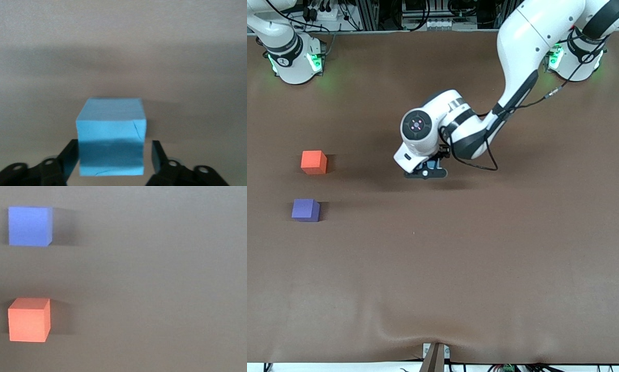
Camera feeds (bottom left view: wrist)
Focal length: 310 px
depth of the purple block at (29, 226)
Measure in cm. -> 47.5
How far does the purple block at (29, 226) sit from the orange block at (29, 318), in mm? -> 154
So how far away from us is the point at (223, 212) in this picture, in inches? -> 21.7
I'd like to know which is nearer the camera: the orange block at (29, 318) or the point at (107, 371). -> orange block at (29, 318)
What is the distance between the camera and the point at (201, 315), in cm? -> 59.9
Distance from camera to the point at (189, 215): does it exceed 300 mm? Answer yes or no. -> Yes.
